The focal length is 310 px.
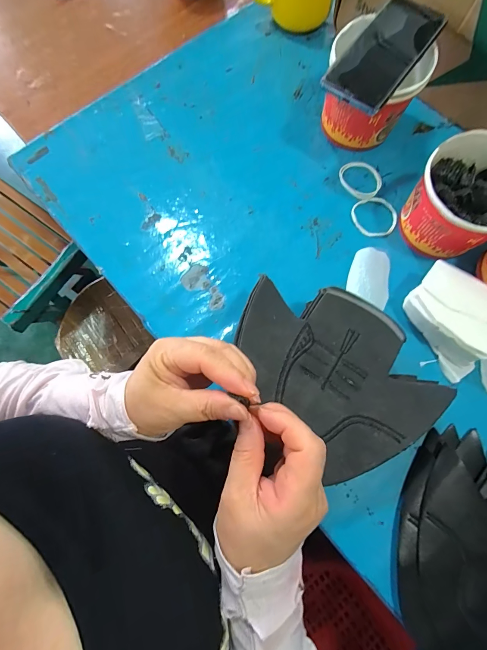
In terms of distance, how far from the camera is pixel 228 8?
0.527m

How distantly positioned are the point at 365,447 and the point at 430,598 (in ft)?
0.528

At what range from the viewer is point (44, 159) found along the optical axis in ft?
1.409

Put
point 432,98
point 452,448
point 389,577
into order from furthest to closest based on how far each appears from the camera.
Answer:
point 432,98 > point 452,448 > point 389,577

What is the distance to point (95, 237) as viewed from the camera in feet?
1.337

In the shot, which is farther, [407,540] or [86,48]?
[86,48]

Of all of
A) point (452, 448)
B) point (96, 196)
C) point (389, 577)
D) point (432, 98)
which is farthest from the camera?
point (432, 98)

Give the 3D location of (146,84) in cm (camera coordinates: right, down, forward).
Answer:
(-14.5, -35.3, 47.5)

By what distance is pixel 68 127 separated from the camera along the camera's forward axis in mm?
443

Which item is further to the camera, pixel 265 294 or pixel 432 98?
pixel 432 98

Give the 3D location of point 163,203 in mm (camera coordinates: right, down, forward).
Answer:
(-105, -157, 415)

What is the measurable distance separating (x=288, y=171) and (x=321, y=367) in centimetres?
28.9

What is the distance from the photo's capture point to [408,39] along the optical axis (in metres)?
0.364

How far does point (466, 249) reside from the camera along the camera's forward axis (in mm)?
375

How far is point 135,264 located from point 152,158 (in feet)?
0.519

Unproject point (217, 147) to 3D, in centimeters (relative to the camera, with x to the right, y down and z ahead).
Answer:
(-3.8, -24.6, 44.8)

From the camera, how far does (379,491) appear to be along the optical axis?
32.3cm

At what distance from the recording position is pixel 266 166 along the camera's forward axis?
44.5cm

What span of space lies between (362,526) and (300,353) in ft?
0.627

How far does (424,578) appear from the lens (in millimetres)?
290

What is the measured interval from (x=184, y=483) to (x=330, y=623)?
0.883 meters

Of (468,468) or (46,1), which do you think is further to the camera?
(46,1)

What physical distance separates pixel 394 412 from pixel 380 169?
0.334 m
